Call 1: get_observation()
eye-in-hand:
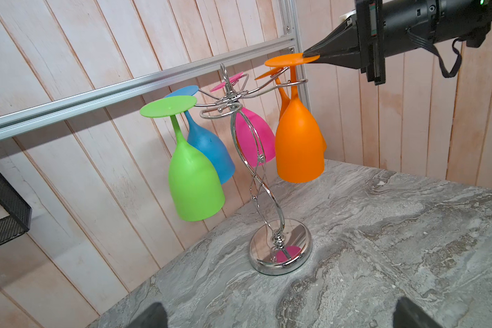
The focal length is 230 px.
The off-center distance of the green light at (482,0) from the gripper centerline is 21.1 cm to the right.
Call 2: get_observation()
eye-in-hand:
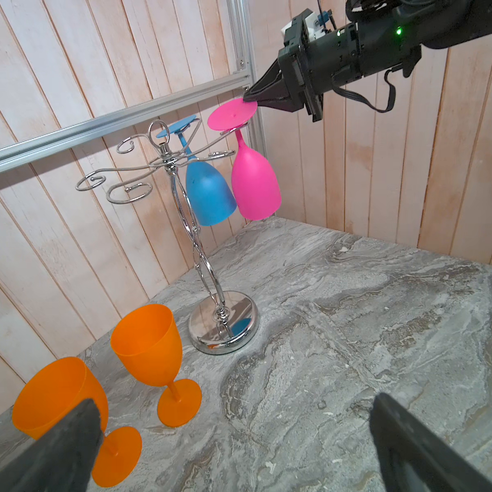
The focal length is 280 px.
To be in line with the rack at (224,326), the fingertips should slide 1.5 cm to the left.
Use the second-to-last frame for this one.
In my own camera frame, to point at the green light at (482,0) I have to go up.
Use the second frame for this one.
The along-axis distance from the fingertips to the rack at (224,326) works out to 35.5 cm.
